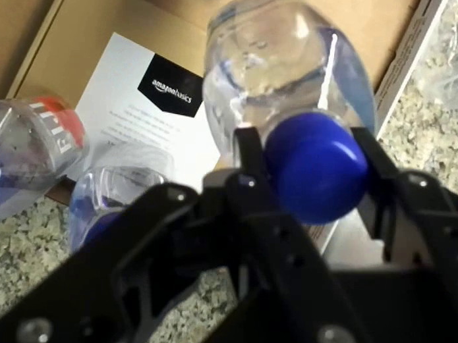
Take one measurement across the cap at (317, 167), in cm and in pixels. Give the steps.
Physical span ≈ 3.4 cm
Endpoints: (300, 114), (335, 219)
Apparent span = √((335 - 300)² + (219 - 114)²) = 111 px
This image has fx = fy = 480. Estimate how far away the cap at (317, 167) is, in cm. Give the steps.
Depth = focal length · physical span / apparent span = 480 · 3.4 / 111 = 14.7 cm
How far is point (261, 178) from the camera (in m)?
0.13
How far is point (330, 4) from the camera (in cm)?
44.9
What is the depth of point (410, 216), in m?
0.11
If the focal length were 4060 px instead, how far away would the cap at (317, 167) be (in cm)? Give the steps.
Depth = focal length · physical span / apparent span = 4060 · 3.4 / 111 = 124.4 cm
